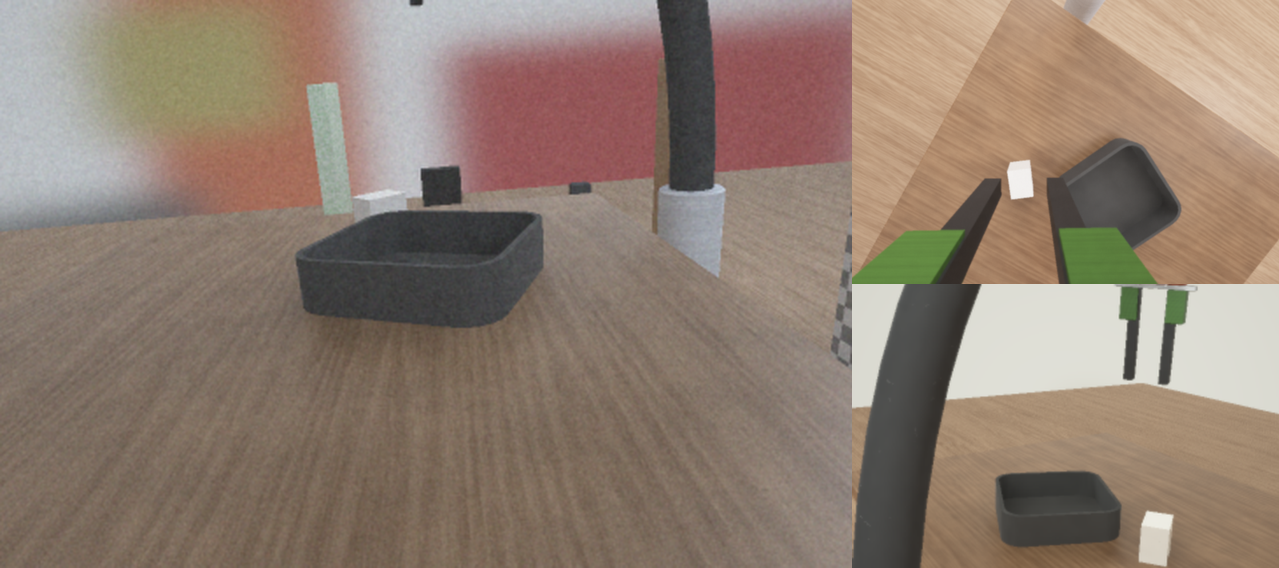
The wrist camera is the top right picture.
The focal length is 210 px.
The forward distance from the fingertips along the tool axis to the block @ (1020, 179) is two hundred thirty-eight millimetres.
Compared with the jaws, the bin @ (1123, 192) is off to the right.
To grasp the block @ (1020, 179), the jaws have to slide left.
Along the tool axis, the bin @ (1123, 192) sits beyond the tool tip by three hundred eight millimetres.
